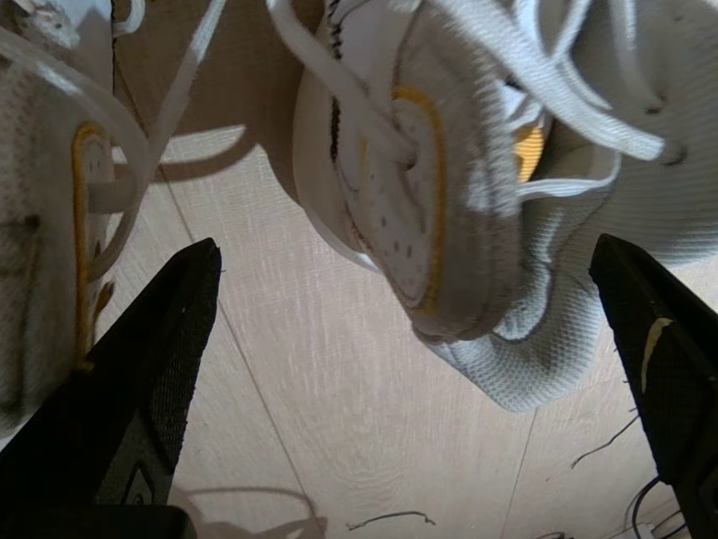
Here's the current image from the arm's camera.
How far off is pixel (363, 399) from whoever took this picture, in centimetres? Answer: Looks like 35.6 cm.
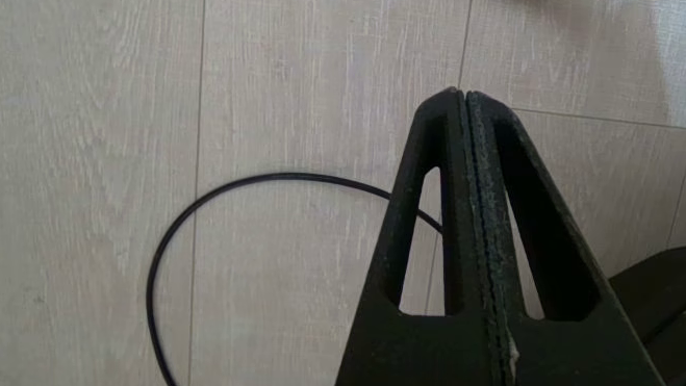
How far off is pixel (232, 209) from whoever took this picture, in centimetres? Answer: Looks like 59.0 cm.
